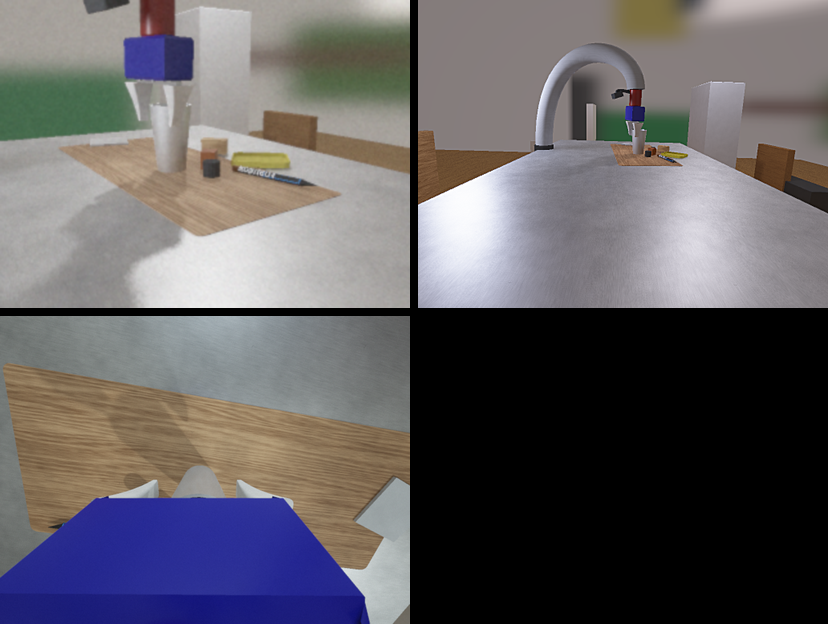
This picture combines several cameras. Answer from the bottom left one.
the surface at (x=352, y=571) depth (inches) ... 13
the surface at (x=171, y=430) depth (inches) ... 9
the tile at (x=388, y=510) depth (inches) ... 11
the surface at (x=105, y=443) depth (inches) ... 10
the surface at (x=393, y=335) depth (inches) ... 8
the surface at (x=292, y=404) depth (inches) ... 9
